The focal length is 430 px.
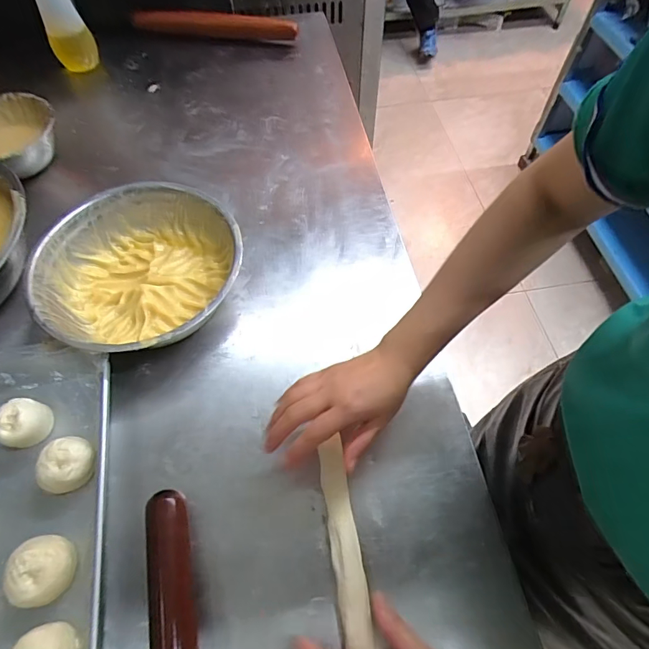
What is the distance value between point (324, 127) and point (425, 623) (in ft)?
2.44

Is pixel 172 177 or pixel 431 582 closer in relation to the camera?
pixel 431 582

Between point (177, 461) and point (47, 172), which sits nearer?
point (177, 461)

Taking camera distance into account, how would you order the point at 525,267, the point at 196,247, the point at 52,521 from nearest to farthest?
the point at 525,267 → the point at 52,521 → the point at 196,247

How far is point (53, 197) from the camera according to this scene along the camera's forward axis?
0.74 metres

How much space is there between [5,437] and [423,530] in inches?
17.51

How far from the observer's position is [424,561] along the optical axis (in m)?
0.43

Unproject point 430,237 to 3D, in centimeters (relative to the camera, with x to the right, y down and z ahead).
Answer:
(44.0, -36.2, 179.7)

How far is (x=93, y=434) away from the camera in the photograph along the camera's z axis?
0.48 m

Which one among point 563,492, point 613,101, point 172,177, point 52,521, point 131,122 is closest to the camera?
point 613,101

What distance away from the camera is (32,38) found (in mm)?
866

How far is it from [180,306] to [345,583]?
0.37m

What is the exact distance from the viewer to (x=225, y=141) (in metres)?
0.76

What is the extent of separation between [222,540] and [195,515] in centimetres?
3.6

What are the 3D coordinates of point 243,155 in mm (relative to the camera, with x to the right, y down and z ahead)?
(-139, -288, 736)

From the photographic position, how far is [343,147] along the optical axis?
76.2 cm

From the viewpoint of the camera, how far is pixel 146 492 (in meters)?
0.46

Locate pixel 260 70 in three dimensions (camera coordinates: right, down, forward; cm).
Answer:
(-12.8, -50.6, 85.8)

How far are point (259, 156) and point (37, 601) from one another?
2.139 feet

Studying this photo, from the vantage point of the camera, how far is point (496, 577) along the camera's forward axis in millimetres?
427

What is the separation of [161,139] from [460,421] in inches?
26.59

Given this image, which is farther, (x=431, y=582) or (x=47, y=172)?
(x=47, y=172)

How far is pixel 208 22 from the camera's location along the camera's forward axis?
3.115 ft
